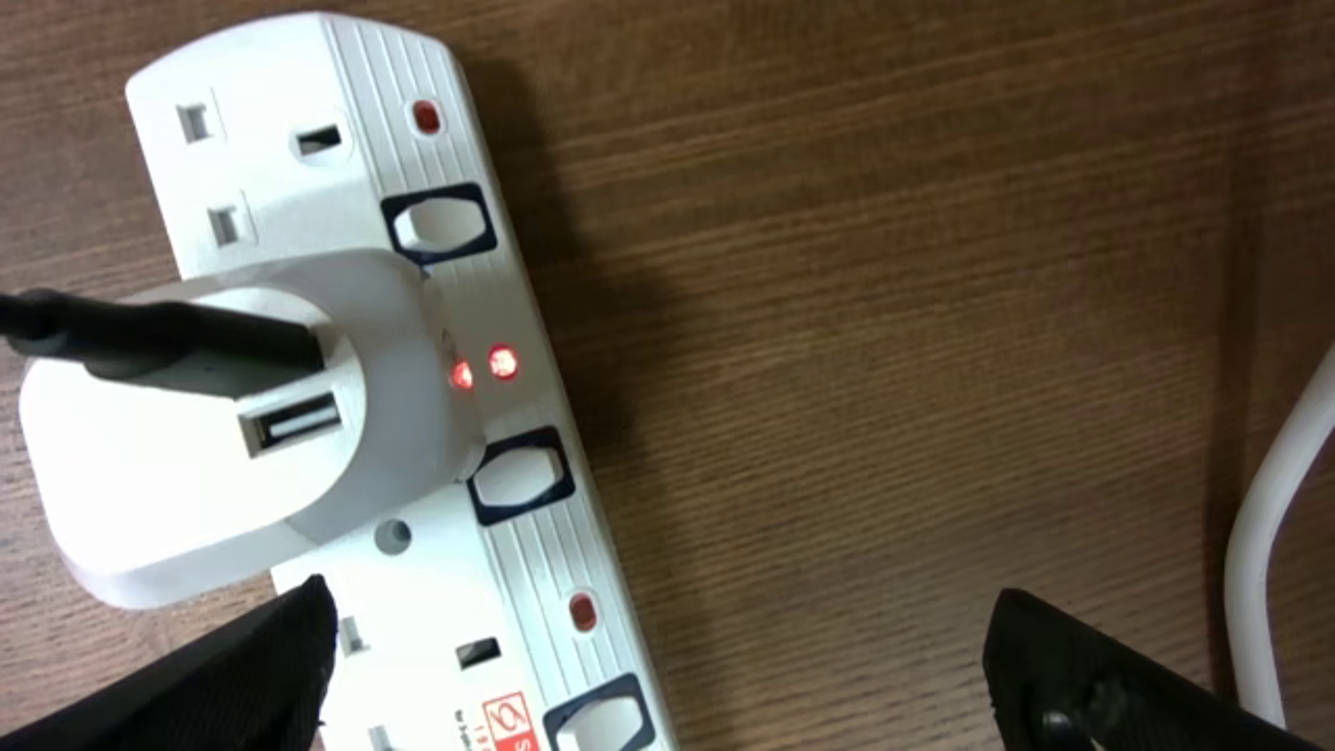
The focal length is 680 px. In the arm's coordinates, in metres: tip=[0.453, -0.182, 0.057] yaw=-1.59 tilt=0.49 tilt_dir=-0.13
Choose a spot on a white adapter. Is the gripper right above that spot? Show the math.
White adapter: at (211, 447)
Spot straight below the gripper: (645, 537)
Error right in the image ≈ -0.067 m
Error up in the image ≈ 0.024 m
Image right, in the arm's axes = (cos(yaw), sin(yaw)) = (cos(-1.59), sin(-1.59)) = (-0.019, -1.000)
Image up, in the arm's axes = (-sin(yaw), cos(yaw)) = (1.000, -0.019)
Move = error right × image right + error up × image up = -0.067 × (-0.019, -1.000) + 0.024 × (1.000, -0.019) = (0.025, 0.067) m
New position = tip + move = (0.453, -0.182) + (0.025, 0.067) = (0.478, -0.115) m
Length of the move = √(0.025² + 0.067²) = 0.072 m
Lined up (within 0.02 m)? 0.072 ≥ 0.02, so no
